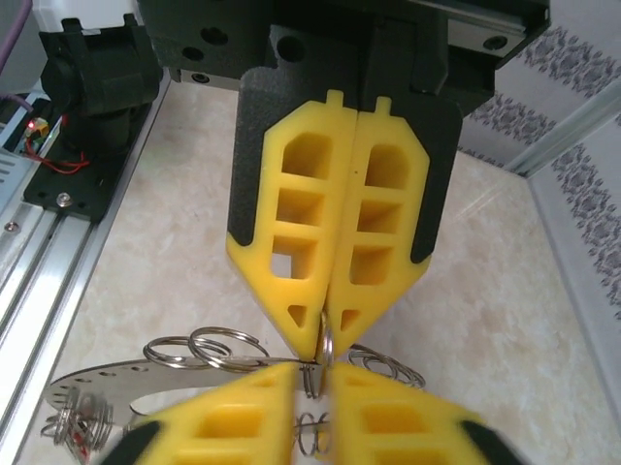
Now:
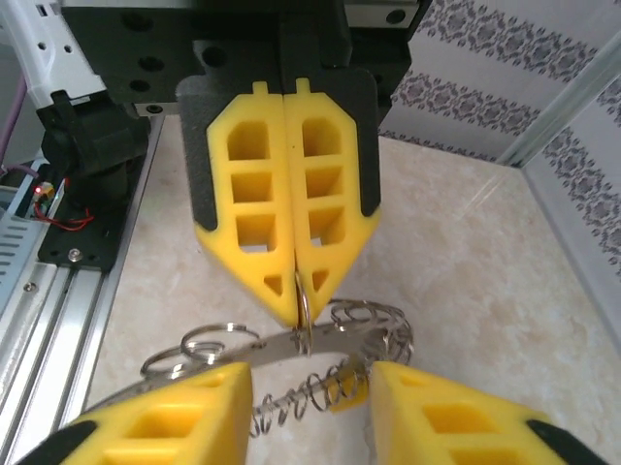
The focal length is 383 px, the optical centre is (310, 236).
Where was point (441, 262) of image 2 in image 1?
[439, 260]
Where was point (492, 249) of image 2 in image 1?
[490, 254]
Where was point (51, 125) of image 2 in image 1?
[56, 54]
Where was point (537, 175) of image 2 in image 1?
[542, 188]
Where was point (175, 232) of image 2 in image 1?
[173, 192]
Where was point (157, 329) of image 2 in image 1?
[143, 290]
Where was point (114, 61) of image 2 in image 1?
moved
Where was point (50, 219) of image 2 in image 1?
[42, 158]
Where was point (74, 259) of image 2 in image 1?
[62, 203]
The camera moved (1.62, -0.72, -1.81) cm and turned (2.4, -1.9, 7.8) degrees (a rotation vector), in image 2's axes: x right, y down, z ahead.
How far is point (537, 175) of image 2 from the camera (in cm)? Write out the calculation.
In image 1: (542, 188)
Lens distortion: small
Corrected for the turn = (542, 188) rotated by (-2.4, 1.9, -7.8) degrees = (550, 171)
Disparity in x = 550 − 537 = 13 px
Pixels from centre = 550 − 310 = 240 px
Depth = (focal length × move right − pixels from centre × move ahead) / disparity = (383 × 1.62 − 240 × (-1.81)) / 13 = (620.46 − (-434.4)) / 13 = 1054.86 / 13 = 81.1 cm
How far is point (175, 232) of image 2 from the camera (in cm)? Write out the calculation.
In image 1: (173, 192)
Lens distortion: small
Corrected for the turn = (173, 192) rotated by (-2.4, 1.9, -7.8) degrees = (184, 226)
Disparity in x = 184 − 175 = 9 px, too small to triangulate
Depth ≈ 45.8 cm
